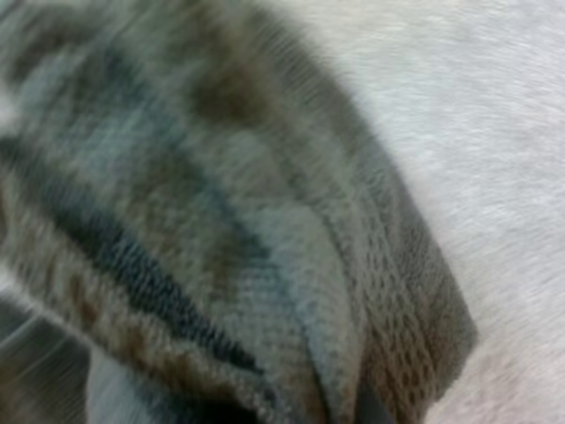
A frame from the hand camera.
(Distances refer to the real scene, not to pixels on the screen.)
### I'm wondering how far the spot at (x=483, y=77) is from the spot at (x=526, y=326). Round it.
10 cm.

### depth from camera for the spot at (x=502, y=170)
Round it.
20 cm.

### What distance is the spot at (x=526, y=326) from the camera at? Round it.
21 cm.

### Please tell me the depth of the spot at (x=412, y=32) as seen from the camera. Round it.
19 cm.

